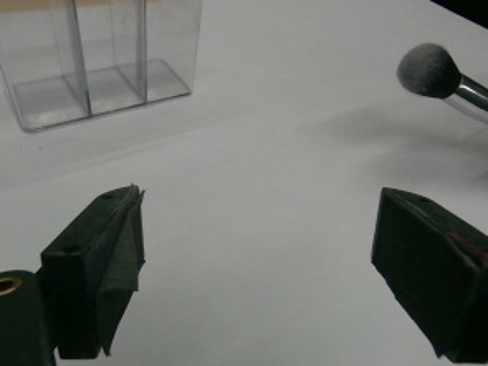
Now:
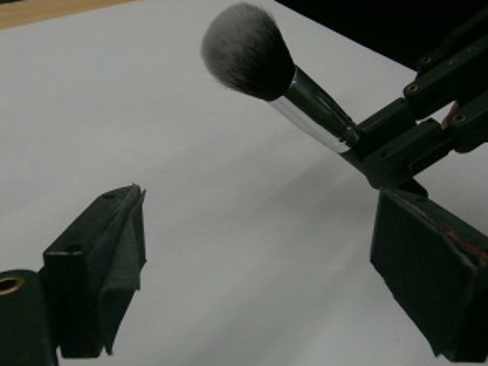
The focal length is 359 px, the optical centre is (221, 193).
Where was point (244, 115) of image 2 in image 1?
hidden
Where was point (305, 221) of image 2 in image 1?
[471, 175]
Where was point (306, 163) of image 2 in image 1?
[468, 132]
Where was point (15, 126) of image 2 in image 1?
[218, 64]
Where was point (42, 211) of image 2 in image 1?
[247, 124]
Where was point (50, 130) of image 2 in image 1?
[244, 70]
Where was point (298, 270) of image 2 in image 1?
[468, 210]
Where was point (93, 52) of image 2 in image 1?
[269, 20]
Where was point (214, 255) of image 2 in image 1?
[391, 183]
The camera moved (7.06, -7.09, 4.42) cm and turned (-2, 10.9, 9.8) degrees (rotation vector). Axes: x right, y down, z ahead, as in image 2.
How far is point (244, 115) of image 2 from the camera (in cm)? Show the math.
Same point in image 1: hidden, so can't triangulate
Estimated depth ~ 33.1 cm
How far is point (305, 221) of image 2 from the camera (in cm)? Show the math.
Same point in image 1: (471, 175)
Lens distortion: small
Without the rotation = (471, 175) rotated by (2, -10.9, -9.8) degrees = (375, 132)
Shift in y = 132 - 221 = -89 px
Pixels from centre = 132 - 193 = -61 px
Depth = (focal length * move down - pixels from centre * move ahead) / shift = (359 * (-7.09) - (-61) * 4.42) / (-89) = (-2545.31 - (-269.62)) / (-89) = -2275.69 / (-89) = 25.6 cm
